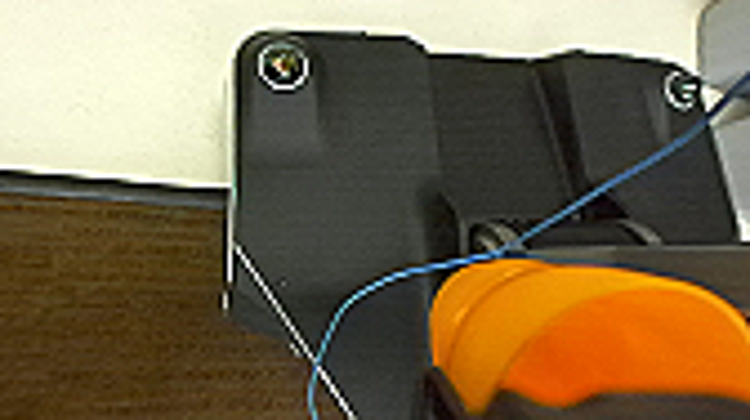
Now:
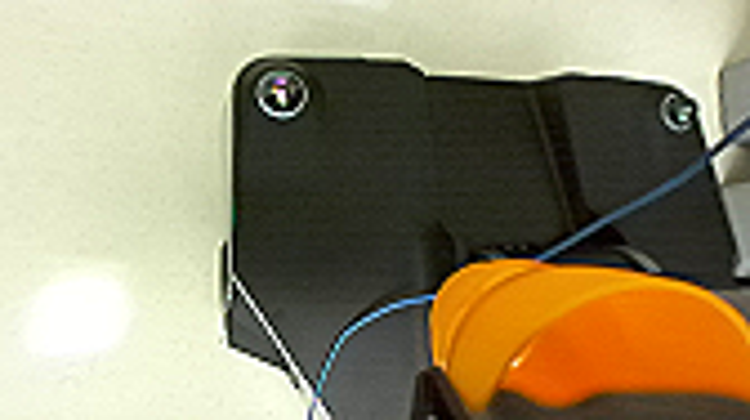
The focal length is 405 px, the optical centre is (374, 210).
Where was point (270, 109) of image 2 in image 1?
[271, 82]
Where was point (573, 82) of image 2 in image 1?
[577, 60]
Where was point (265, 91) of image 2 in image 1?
[265, 64]
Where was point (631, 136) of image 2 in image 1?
[634, 112]
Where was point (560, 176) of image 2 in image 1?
[562, 152]
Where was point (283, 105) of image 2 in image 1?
[285, 78]
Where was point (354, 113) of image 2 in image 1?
[356, 87]
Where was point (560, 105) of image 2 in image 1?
[563, 81]
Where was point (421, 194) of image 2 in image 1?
[423, 167]
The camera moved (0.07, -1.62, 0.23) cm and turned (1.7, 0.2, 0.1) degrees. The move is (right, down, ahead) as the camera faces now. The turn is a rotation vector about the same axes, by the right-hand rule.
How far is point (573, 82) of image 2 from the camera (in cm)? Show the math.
Match in image 1: (577, 60)
Lens distortion: small
Without the rotation = (577, 60) rotated by (-1.7, -0.2, -0.1) degrees = (573, 73)
Shift in y = 73 − 82 = -9 px, too small to triangulate
Depth by eye ≈ 54.8 cm
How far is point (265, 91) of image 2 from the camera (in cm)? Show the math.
Match in image 1: (265, 64)
Lens distortion: small
Without the rotation = (265, 64) rotated by (-1.7, -0.2, -0.1) degrees = (264, 77)
Shift in y = 77 − 91 = -14 px
Pixels from centre = 77 − 210 = -133 px
Depth = (focal length × move down − pixels from centre × move ahead) ÷ shift = (405 × (-1.62) − (-133) × 0.23) ÷ (-14) = (-656.1 − (-30.59)) ÷ (-14) = -625.51 ÷ (-14) = 44.7 cm
